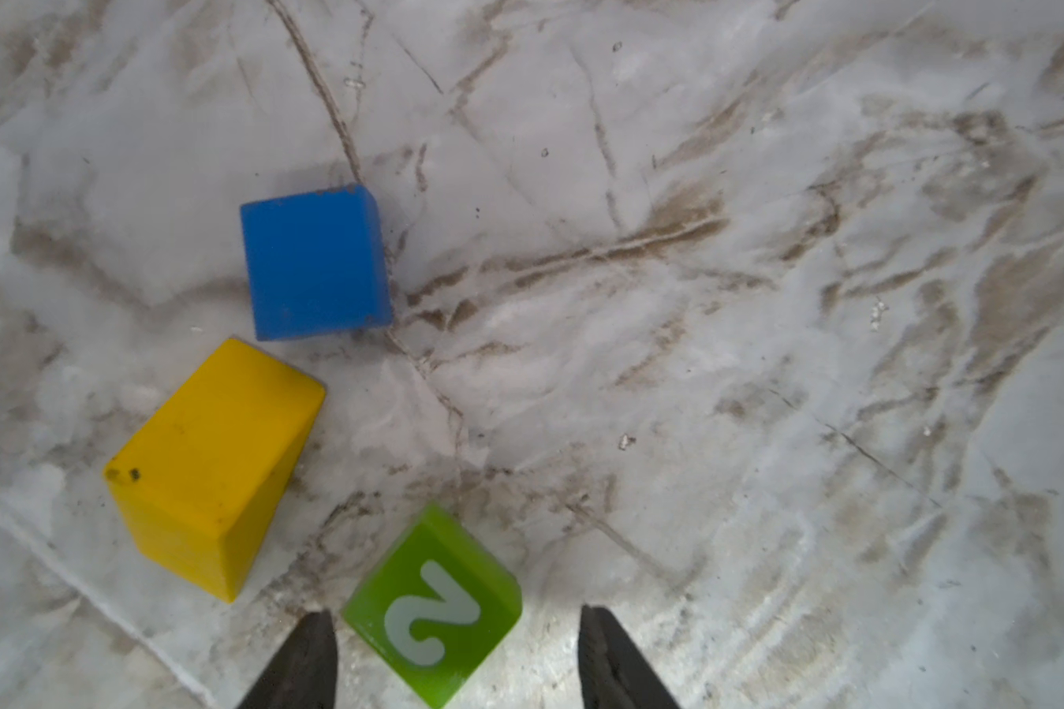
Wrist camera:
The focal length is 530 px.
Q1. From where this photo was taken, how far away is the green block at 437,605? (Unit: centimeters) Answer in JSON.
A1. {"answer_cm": 11.9}

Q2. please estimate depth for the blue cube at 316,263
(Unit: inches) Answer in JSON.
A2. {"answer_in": 4.8}

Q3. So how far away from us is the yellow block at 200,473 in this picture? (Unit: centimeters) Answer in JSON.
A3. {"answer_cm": 11.5}

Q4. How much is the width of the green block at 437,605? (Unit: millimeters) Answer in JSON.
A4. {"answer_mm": 30}

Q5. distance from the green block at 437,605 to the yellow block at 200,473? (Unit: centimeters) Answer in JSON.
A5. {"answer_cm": 5.8}

